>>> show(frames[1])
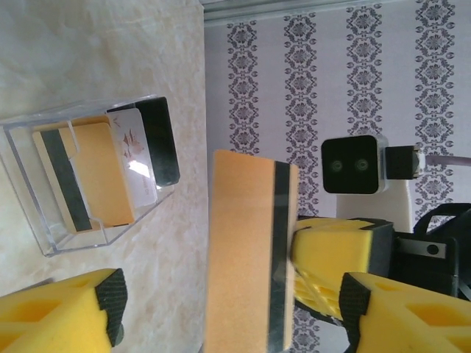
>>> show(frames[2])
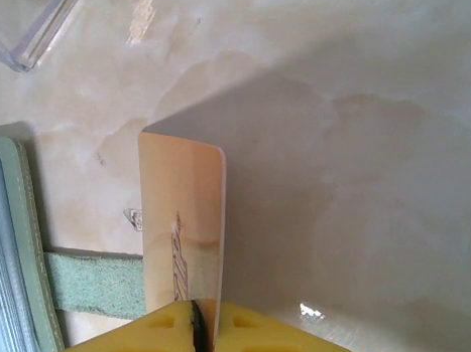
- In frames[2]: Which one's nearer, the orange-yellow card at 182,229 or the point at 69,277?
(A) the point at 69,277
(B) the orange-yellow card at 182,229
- (B) the orange-yellow card at 182,229
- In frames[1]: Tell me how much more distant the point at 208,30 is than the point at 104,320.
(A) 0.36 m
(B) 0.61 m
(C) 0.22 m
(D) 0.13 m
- (B) 0.61 m
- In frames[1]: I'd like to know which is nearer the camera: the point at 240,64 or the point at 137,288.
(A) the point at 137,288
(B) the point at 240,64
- (A) the point at 137,288
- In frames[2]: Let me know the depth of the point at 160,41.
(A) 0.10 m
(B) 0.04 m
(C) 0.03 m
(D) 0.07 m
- (A) 0.10 m
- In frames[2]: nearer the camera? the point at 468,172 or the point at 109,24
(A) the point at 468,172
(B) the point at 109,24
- (A) the point at 468,172
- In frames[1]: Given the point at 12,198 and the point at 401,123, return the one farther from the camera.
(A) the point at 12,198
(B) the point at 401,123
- (B) the point at 401,123
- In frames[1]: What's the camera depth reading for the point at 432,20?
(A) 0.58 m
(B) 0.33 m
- (A) 0.58 m
